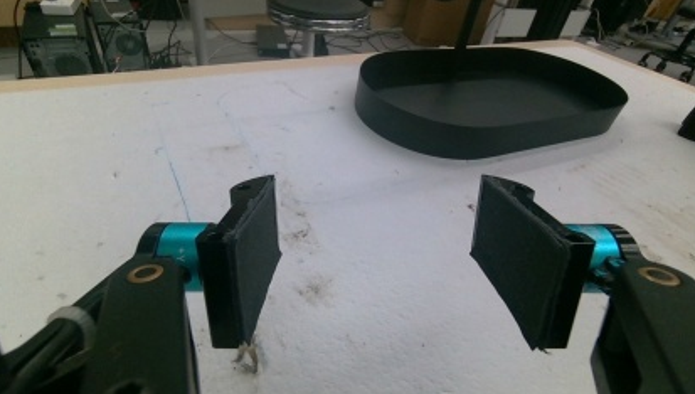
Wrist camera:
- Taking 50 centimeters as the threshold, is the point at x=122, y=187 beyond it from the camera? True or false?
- False.
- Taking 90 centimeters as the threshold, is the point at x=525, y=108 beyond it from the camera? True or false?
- False.
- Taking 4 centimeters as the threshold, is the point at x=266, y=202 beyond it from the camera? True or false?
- True.
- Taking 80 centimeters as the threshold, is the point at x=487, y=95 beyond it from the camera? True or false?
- False.
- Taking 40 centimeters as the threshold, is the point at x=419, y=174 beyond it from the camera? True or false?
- False.
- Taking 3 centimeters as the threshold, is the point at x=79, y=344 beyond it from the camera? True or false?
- True.
